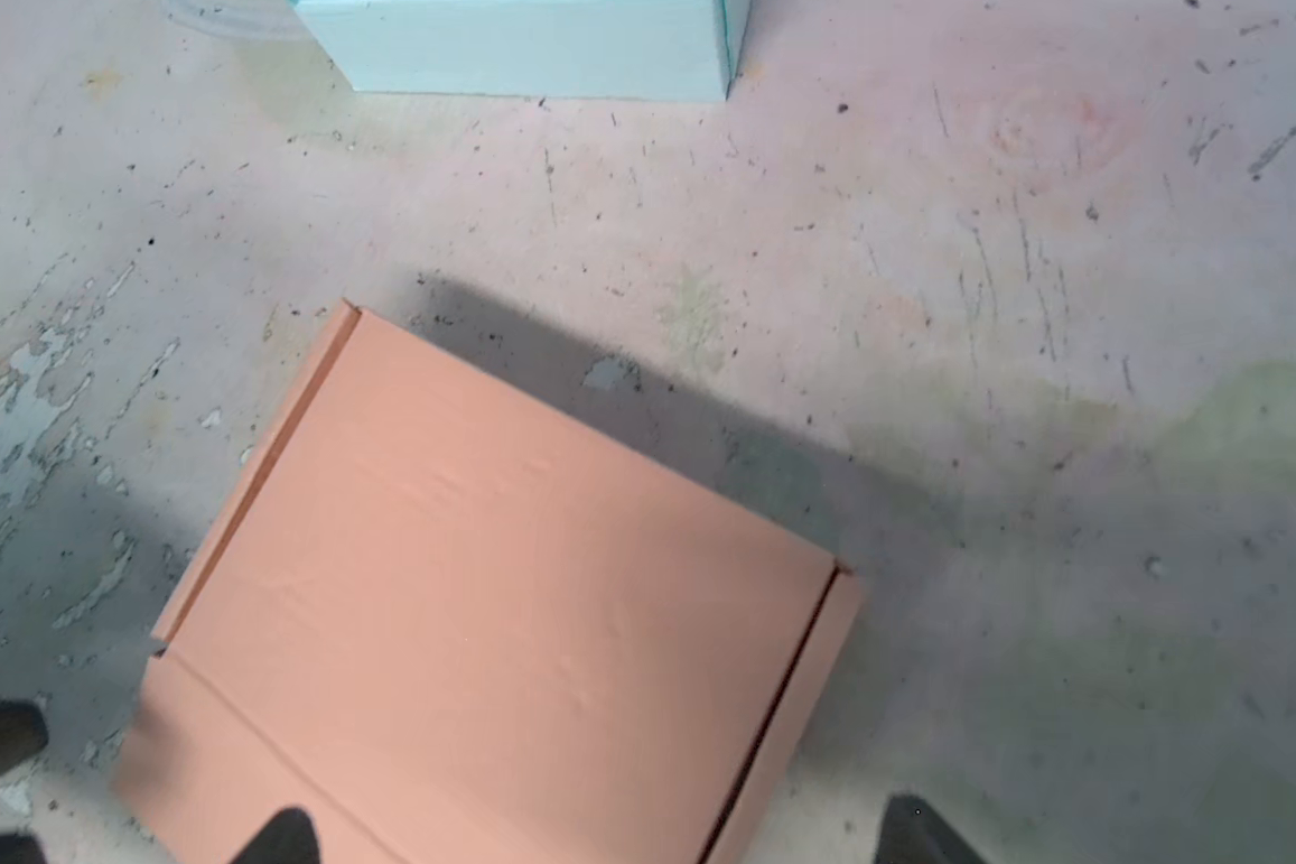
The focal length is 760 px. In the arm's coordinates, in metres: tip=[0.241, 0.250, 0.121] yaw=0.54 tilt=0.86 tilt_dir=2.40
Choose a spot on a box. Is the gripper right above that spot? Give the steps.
Box: at (499, 650)
Going straight down, the gripper lands at: (688, 785)
Gap right in the picture ≈ -0.042 m
Gap up in the picture ≈ 0.026 m
Picture right, in the arm's axes = (cos(yaw), sin(yaw)) = (cos(0.54), sin(0.54)) = (0.858, 0.514)
Picture up, in the arm's axes = (-sin(yaw), cos(yaw)) = (-0.514, 0.858)
Move = gap right * picture right + gap up * picture up = -0.042 * (0.858, 0.514) + 0.026 * (-0.514, 0.858) = (-0.049, 0.001) m
Target = tip + move = (0.241, 0.250) + (-0.049, 0.001) = (0.192, 0.251) m
Distance to move = sqrt((-0.049)^2 + 0.001^2) = 0.049 m
Lined up (within 0.02 m)? 0.049 >= 0.02, so no
